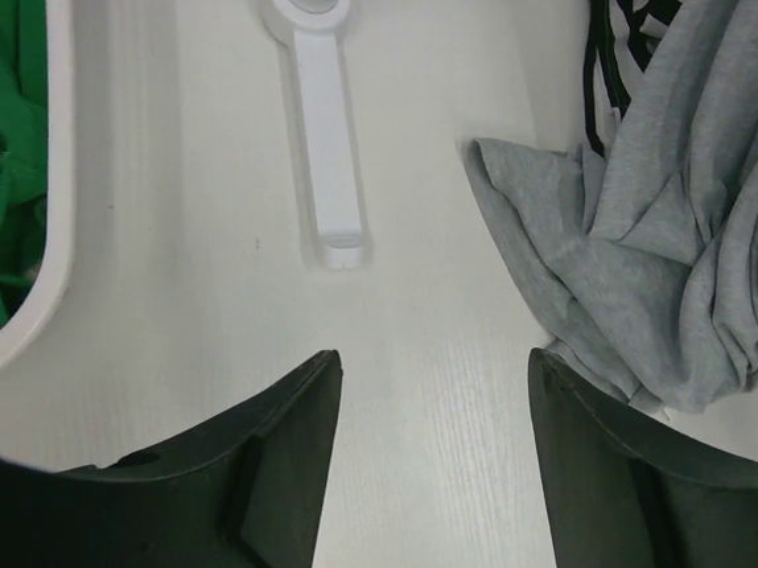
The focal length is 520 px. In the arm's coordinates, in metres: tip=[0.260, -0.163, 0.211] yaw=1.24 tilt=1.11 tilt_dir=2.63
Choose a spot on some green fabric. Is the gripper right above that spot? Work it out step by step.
Green fabric: at (19, 230)
Spot straight below the gripper: (332, 385)
Error right in the picture ≈ -0.174 m
Error up in the picture ≈ 0.079 m
Picture right, in the arm's axes = (cos(yaw), sin(yaw)) = (cos(1.24), sin(1.24)) = (0.325, 0.946)
Picture up, in the arm's axes = (-sin(yaw), cos(yaw)) = (-0.946, 0.325)
Move = error right × picture right + error up × picture up = -0.174 × (0.325, 0.946) + 0.079 × (-0.946, 0.325) = (-0.131, -0.139) m
Goal = tip + move = (0.260, -0.163) + (-0.131, -0.139) = (0.129, -0.302) m
Distance to move = √((-0.131)² + (-0.139)²) = 0.191 m
Lined up (within 0.02 m)? 0.191 ≥ 0.02, so no
